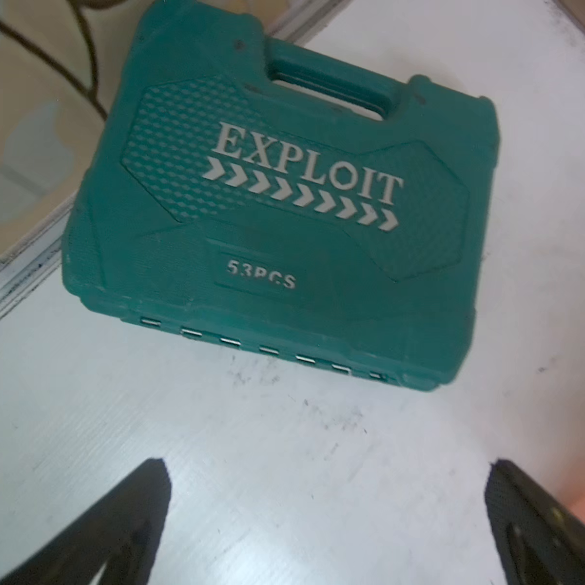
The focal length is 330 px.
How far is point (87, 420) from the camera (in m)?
0.213
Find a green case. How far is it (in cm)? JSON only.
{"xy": [277, 224], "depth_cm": 19.2}
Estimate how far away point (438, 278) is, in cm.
20.3
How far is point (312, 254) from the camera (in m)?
0.193
